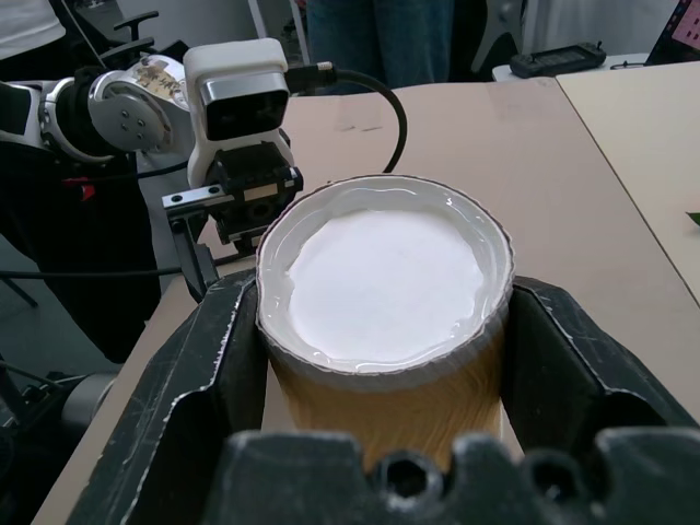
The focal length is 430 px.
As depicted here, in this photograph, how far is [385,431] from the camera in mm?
78

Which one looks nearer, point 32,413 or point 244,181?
point 244,181

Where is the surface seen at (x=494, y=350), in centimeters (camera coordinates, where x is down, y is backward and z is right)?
(1.6, -8.0, 2.8)

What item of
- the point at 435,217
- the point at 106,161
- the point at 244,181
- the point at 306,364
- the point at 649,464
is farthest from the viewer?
the point at 106,161

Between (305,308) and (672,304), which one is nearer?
(305,308)

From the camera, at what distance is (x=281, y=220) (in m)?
0.102

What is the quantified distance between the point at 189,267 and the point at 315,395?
160 mm

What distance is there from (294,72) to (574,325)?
0.691 feet

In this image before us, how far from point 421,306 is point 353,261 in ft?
0.063

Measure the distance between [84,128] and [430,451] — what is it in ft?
1.196

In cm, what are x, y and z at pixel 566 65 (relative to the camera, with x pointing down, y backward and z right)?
(-44.5, -96.7, 50.6)

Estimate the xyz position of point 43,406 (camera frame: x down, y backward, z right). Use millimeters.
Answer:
(135, -400, -277)

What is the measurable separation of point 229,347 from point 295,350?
0.049 ft

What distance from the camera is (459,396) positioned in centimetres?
7.8

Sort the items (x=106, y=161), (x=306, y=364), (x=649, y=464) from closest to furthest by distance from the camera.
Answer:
(x=649, y=464)
(x=306, y=364)
(x=106, y=161)

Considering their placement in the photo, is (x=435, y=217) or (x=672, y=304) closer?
(x=435, y=217)

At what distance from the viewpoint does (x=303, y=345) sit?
0.265 feet

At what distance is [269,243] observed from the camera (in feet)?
0.323

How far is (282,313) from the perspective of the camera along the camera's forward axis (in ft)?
0.285

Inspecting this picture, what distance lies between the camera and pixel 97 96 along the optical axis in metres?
0.305

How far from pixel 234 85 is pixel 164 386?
17.8 cm

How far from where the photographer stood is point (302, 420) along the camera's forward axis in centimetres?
8.8

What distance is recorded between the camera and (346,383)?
0.075m
